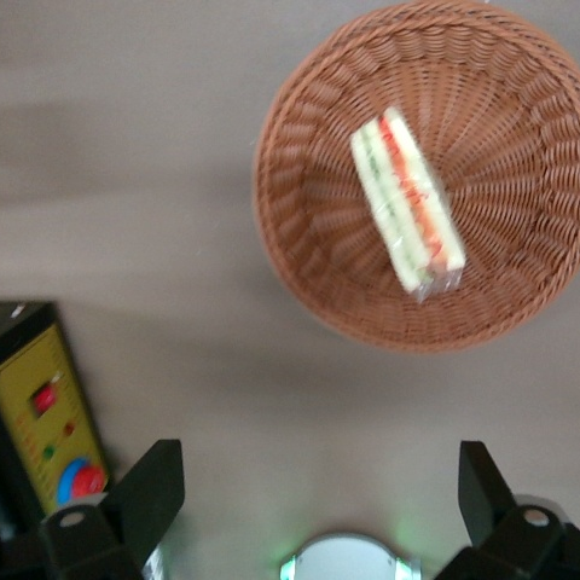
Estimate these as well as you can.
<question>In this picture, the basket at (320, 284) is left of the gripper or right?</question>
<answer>Left, I think.</answer>
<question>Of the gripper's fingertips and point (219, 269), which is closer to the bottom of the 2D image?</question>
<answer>The gripper's fingertips are closer to the bottom edge than point (219, 269).</answer>
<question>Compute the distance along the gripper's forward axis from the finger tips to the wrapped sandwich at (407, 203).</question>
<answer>Approx. 20.8 centimeters.</answer>
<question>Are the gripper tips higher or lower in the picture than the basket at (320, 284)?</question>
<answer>In the picture, the gripper tips appear lower than the basket at (320, 284).</answer>
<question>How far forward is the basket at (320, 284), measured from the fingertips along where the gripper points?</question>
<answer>Approximately 28.8 centimeters.</answer>
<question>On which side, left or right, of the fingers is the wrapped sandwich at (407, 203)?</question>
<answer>It's right for the wrapped sandwich at (407, 203).</answer>
